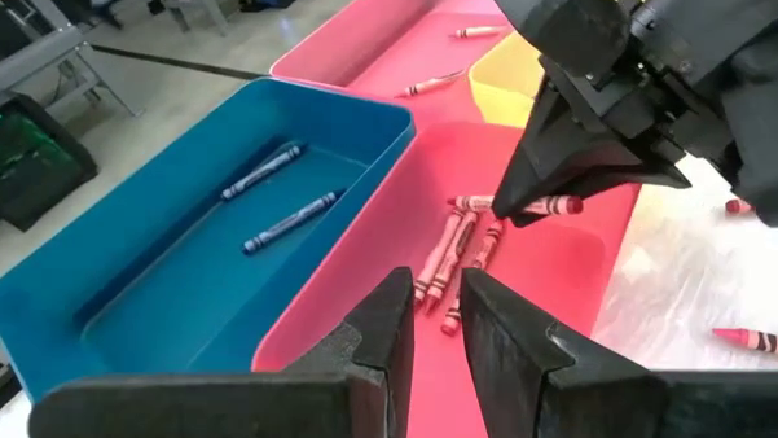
Seen from the wrist camera, if the arm fetches the blue crayon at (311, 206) and brings it back to the gripper's starting point, is the trip back a move to the left?

no

Rotate the picture 90 degrees anticlockwise: which edge, top or bottom, is the blue tray at (139, 296) now closer to?

bottom

If the camera pans left, does the pink tray at (553, 262) leave the frame later or earlier than whatever is at the centre right now?

earlier

Which way should the camera turn, right or left, for the pink tray at (553, 262) to still be visible after whatever is at the centre of the current view has left the frame?

right

